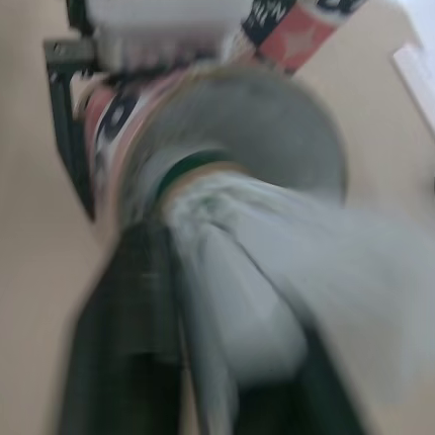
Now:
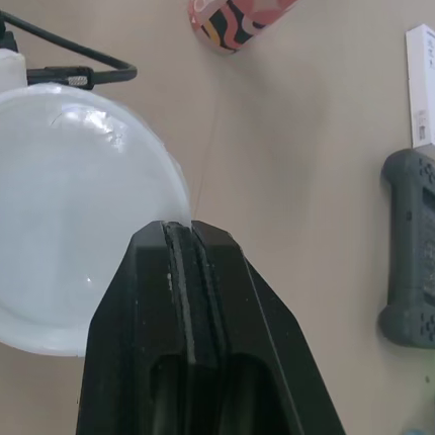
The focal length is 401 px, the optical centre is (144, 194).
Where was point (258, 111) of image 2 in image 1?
hidden
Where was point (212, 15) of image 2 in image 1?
hidden
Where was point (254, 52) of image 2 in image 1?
hidden
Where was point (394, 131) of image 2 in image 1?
[426, 146]
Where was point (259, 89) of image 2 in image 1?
hidden
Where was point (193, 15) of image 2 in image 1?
hidden
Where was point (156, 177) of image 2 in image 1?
moved
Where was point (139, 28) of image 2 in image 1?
hidden
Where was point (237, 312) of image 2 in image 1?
on the gripper
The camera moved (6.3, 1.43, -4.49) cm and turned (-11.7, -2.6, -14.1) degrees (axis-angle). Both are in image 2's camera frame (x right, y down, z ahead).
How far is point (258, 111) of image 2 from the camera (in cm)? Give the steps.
Match in image 1: hidden, so can't triangulate
Depth ≈ 38.0 cm
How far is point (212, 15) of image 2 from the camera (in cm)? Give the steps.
Match in image 1: hidden, so can't triangulate
Depth ≈ 34.1 cm
